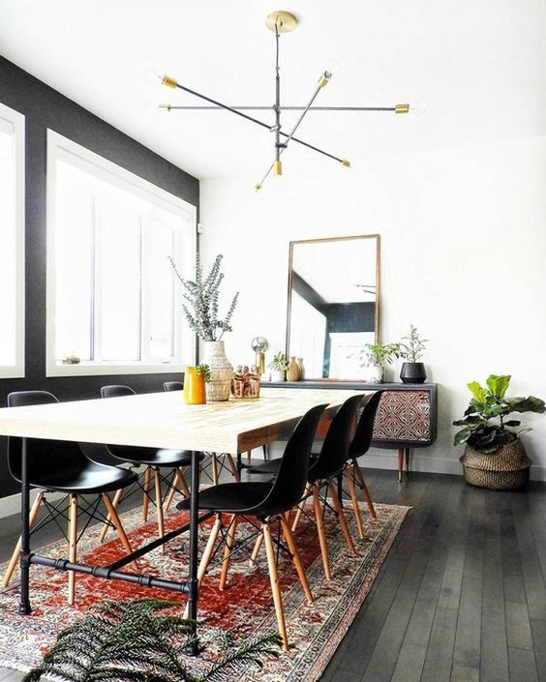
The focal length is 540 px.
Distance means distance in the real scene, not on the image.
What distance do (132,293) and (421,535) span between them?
10.9 feet

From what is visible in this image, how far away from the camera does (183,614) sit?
82.0 inches

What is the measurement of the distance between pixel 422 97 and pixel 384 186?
4.47 ft

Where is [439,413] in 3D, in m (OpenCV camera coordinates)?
(1.55, 0.68, 5.04)

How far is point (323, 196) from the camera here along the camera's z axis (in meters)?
5.56

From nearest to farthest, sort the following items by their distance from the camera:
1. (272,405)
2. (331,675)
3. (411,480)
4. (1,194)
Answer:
(331,675) → (272,405) → (1,194) → (411,480)

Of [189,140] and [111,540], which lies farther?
[189,140]

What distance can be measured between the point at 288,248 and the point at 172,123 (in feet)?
5.77

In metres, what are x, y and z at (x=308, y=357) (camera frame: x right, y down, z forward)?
(0.36, 0.17, 5.52)

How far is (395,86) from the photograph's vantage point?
3826 millimetres

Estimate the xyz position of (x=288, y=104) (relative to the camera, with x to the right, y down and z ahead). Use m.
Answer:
(0.12, -1.81, 4.14)

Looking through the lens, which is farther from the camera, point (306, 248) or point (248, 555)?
point (306, 248)

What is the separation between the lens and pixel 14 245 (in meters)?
3.57

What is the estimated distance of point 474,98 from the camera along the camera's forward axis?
4.00 m

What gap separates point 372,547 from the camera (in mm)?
2945

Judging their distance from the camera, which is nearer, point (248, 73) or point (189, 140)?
point (248, 73)

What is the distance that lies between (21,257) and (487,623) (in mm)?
3373

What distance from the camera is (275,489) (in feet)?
6.53

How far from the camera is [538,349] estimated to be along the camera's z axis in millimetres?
4711

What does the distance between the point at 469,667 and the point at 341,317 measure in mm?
3831

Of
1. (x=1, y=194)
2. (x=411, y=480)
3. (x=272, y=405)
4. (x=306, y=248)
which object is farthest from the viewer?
(x=306, y=248)

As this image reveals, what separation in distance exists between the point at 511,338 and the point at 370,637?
3492 millimetres

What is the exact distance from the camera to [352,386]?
4973mm
